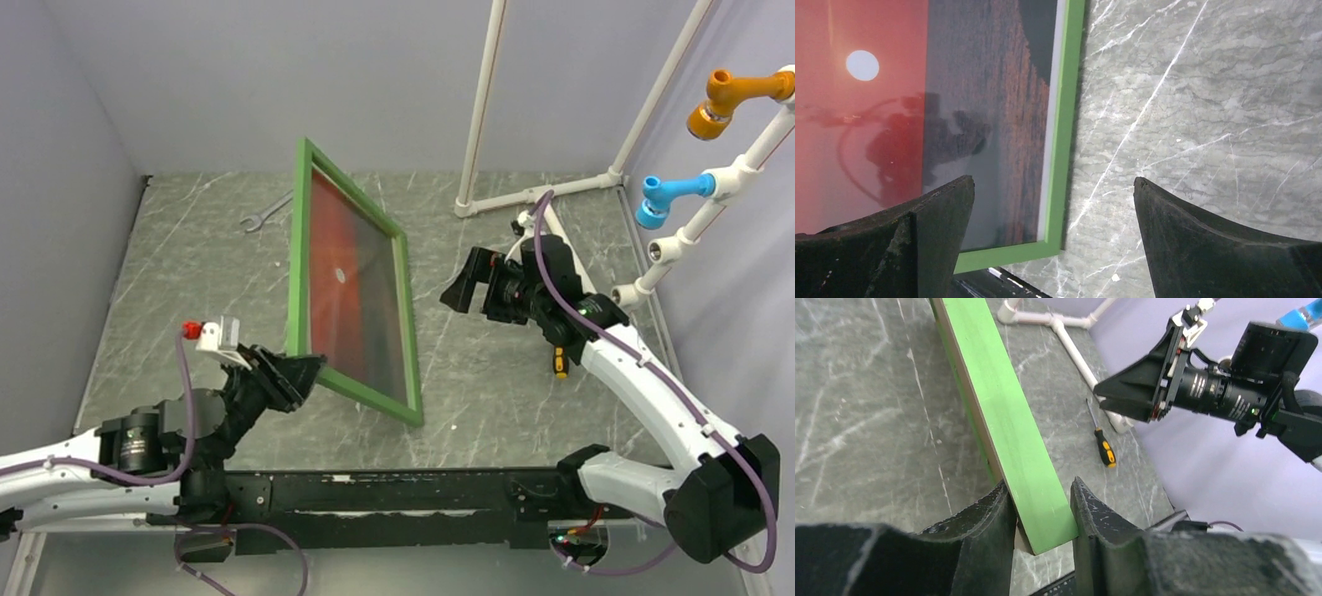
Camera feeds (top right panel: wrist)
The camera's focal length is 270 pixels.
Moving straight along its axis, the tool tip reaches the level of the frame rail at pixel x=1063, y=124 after 0.15 m.
